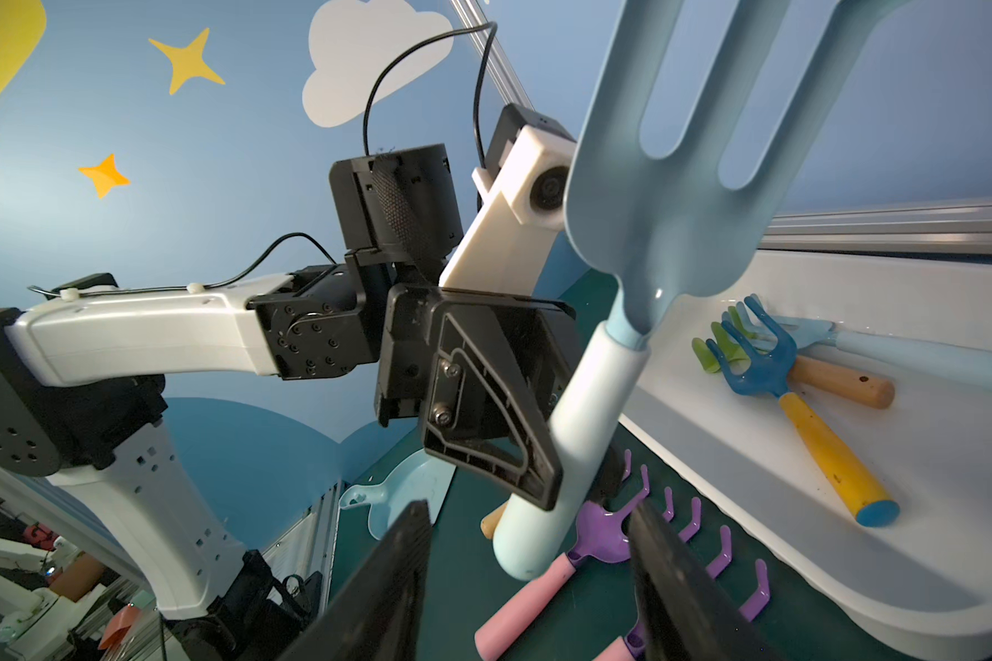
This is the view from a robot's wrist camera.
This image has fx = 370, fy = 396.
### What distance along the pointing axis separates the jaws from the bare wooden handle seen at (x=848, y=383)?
Estimated 19.9 centimetres.

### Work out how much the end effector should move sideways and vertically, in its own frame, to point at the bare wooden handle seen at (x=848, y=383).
In the gripper's frame, pointing the fingers straight at the bare wooden handle seen at (x=848, y=383) calls for a shift of 27.6 centimetres to the right and 9.8 centimetres down.

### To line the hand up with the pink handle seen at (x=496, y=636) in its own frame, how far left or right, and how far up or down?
The sideways and vertical offset from the gripper's axis to the pink handle seen at (x=496, y=636) is 2.1 centimetres to the left and 28.3 centimetres down.

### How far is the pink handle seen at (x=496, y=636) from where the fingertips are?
The pink handle seen at (x=496, y=636) is 30.5 centimetres away.

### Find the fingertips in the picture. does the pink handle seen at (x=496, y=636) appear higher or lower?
In the picture, the pink handle seen at (x=496, y=636) appears lower than the fingertips.

